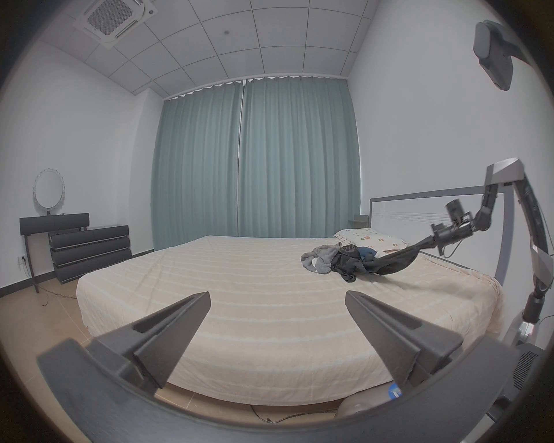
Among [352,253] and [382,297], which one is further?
[352,253]

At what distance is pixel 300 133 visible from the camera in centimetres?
188.2

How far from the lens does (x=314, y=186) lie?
1930mm

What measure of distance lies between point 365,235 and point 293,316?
3.453ft

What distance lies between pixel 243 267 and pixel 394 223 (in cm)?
132.4

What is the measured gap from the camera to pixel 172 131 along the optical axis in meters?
2.014

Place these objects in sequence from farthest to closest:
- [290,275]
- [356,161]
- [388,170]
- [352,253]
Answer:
[356,161] > [388,170] > [352,253] > [290,275]

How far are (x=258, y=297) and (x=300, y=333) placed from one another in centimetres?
21.9

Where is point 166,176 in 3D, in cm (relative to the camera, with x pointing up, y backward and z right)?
(74.4, -206.9, -180.3)

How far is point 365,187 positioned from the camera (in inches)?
68.86

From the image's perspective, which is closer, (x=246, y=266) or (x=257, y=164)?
(x=246, y=266)

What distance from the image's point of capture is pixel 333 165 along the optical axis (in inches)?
74.51

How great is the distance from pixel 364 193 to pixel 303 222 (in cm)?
90.4

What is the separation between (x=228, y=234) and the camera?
2053 mm

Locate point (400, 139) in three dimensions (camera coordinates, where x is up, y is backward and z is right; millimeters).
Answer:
(725, -975, 1097)

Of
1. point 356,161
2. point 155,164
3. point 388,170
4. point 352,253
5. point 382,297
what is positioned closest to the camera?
point 382,297

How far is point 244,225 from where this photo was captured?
6.667 ft

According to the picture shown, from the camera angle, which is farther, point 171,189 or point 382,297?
point 171,189

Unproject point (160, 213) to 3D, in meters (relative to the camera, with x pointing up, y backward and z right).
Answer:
(0.123, -2.123, -1.935)

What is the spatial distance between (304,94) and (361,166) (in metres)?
1.386

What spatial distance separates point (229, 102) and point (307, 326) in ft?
9.124

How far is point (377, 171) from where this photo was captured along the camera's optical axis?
143.5cm

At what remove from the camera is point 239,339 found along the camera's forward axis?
30.5cm
